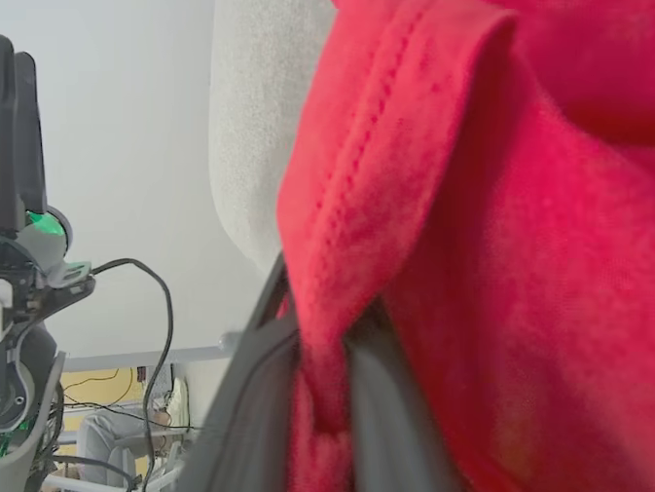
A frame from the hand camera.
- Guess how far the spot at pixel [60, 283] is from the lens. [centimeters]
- 23.4 centimeters
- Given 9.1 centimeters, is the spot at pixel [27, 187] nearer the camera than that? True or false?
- False
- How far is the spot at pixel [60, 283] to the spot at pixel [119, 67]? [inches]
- 16.9 inches
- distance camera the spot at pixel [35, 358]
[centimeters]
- 22.8 centimeters
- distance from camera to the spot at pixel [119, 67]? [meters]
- 0.570 meters
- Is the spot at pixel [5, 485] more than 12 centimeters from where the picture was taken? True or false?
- True
